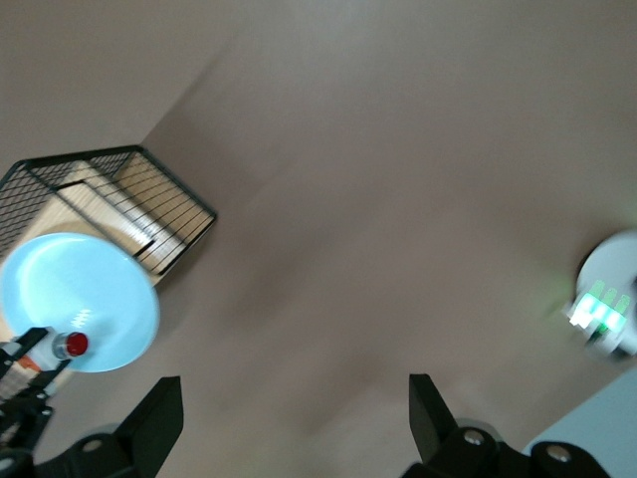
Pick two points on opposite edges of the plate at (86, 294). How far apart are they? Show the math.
Real size ≈ 18.8 cm
Edge pixels: (8, 257), (151, 342)
Apparent size = sqrt((151 - 8)^2 + (342 - 257)^2) = 166 px
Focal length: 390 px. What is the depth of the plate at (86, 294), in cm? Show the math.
Distance from the camera = focal length * real size / apparent size = 390 * 18.8 / 166 = 44.2 cm
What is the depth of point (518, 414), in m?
0.750
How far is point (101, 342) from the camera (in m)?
0.481
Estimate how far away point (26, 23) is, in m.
0.521
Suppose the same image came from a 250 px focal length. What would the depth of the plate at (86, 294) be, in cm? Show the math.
Distance from the camera = focal length * real size / apparent size = 250 * 18.8 / 166 = 28.3 cm
